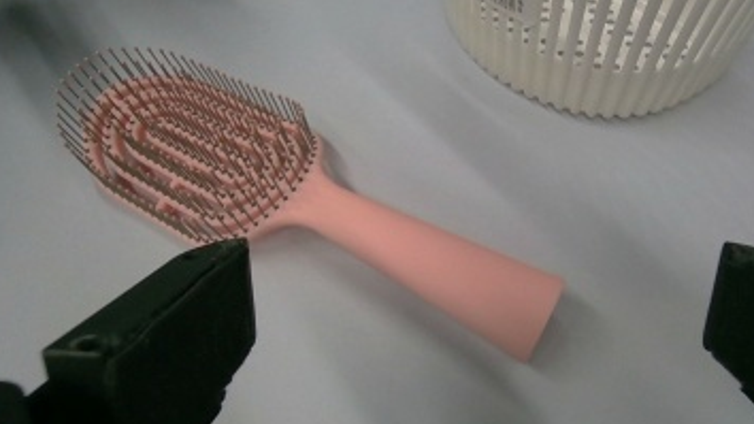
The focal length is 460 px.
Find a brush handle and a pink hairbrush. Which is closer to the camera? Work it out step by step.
Brush handle: at (486, 288), depth ≈ 14.7 cm
Pink hairbrush: at (194, 145), depth ≈ 20.5 cm
Depths: 14.7 < 20.5
Closer to the camera: brush handle
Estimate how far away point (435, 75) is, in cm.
23.2
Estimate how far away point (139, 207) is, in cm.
19.8
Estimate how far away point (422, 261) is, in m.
0.154
